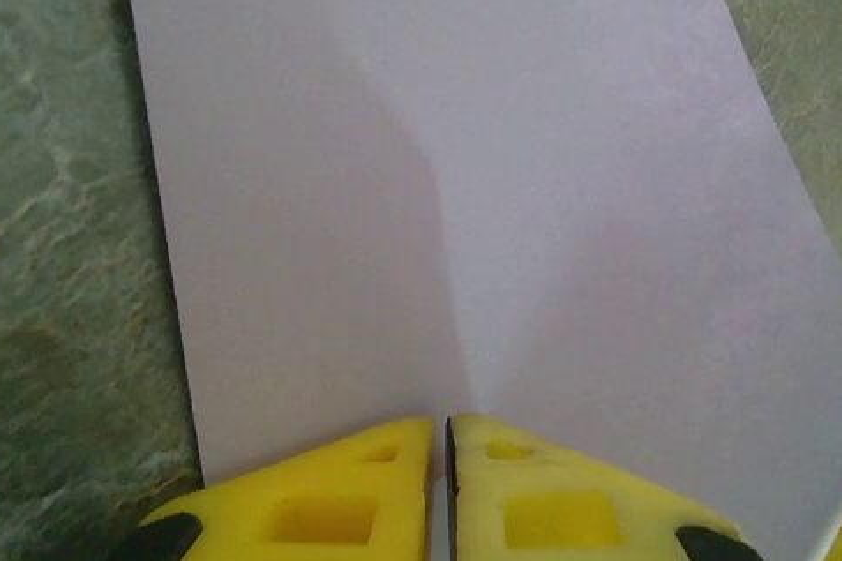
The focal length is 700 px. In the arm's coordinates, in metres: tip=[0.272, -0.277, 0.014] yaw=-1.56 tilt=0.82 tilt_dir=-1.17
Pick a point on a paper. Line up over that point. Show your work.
Paper: pixel (477, 170)
Where the gripper would land: (412, 443)
Error right in the image ≈ 0.012 m
Error up in the image ≈ 0.037 m
Image right, in the arm's axes = (cos(yaw), sin(yaw)) = (cos(-1.56), sin(-1.56)) = (0.011, -1.000)
Image up, in the arm's axes = (-sin(yaw), cos(yaw)) = (1.000, 0.011)
Move = error right · image right + error up · image up = 0.012 · (0.011, -1.000) + 0.037 · (1.000, 0.011) = (0.037, -0.012) m
New position = tip + move = (0.272, -0.277) + (0.037, -0.012) = (0.309, -0.289) m
Distance to move = √(0.037² + (-0.012)²) = 0.039 m
Lined up already (within 0.02 m)? 0.039 ≥ 0.02, so no
